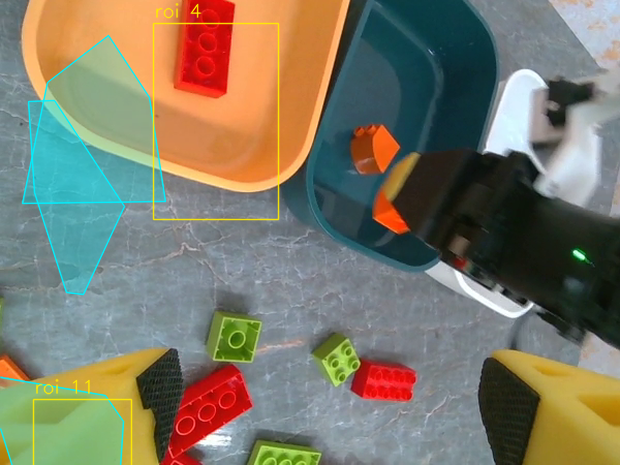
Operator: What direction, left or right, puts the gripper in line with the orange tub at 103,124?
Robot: Left.
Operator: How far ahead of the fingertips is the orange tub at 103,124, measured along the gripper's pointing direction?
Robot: Roughly 18.9 cm.
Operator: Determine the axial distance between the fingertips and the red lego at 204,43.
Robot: Roughly 22.7 cm.
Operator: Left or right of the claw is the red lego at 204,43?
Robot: Left.
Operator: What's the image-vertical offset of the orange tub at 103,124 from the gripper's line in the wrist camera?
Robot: Up 1.3 cm.
